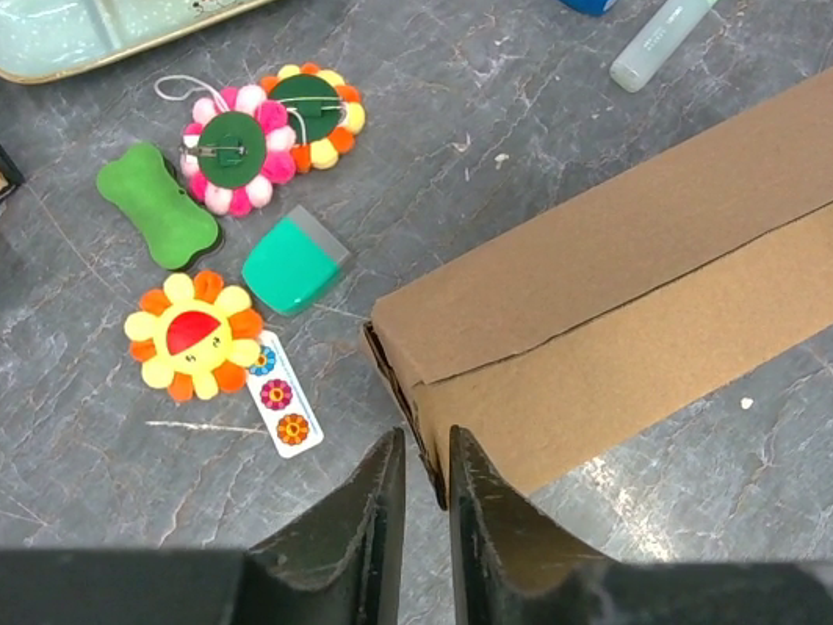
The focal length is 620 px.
Operator: In the camera's view, which way would the small sticker strip seen at (273, 384) need to slide to line up with the highlighter seen at (634, 79): right or left?
Robot: Right.
Operator: Taking image rows numbered from the top, is the row of the highlighter seen at (634, 79) minus the row of the small sticker strip seen at (273, 384) negative or positive?
Robot: Negative.
Operator: Which way should the small sticker strip seen at (273, 384) slide to reach the farther side edge of the photo, left or right?
Robot: Right.
